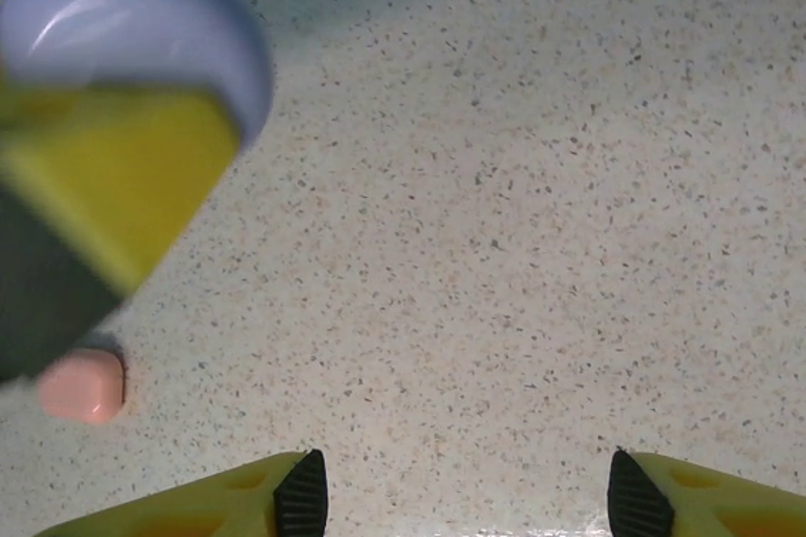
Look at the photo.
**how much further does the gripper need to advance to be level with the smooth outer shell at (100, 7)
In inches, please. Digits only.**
1.8

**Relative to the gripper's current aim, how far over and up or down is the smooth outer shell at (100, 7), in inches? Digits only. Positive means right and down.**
-2.7, -2.8

